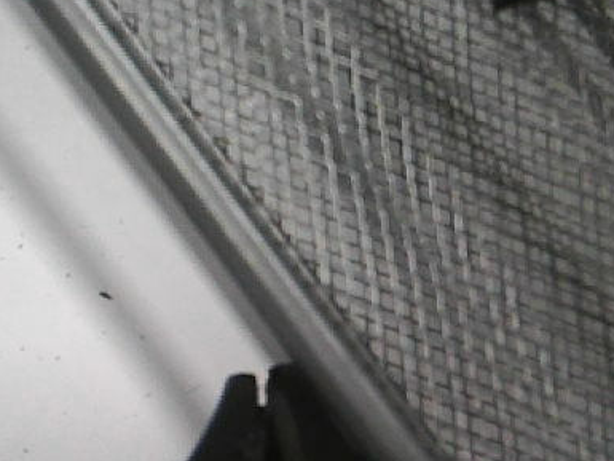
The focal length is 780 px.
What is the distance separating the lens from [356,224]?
204 mm

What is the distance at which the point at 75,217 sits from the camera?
18.7 centimetres

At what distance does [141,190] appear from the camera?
192mm

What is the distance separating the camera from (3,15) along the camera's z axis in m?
0.190

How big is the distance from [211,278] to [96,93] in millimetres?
54

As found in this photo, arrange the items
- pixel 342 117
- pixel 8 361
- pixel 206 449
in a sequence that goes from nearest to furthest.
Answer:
pixel 206 449 → pixel 8 361 → pixel 342 117

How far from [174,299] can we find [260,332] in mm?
23

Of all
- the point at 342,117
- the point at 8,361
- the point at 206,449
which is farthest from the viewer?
the point at 342,117

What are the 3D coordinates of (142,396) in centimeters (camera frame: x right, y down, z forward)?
(-3.9, 3.9, 18.4)

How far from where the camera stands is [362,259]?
0.667 feet

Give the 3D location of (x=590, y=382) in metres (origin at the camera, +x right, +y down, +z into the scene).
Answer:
(0.075, 0.040, 0.215)

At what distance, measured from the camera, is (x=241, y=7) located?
20.4cm

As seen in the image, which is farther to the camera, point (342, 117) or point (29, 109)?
point (342, 117)

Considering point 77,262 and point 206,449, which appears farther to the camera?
point 77,262

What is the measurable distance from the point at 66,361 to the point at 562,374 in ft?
0.418

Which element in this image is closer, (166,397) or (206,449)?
(206,449)

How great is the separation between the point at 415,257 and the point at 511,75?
61 mm

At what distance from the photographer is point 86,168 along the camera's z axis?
0.189 m

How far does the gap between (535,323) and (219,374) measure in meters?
0.085

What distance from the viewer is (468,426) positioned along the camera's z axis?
0.202 meters

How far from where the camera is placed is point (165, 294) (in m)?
0.190

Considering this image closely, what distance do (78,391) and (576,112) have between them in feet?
0.512

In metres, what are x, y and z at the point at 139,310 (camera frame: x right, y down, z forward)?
(-0.040, 0.019, 0.187)
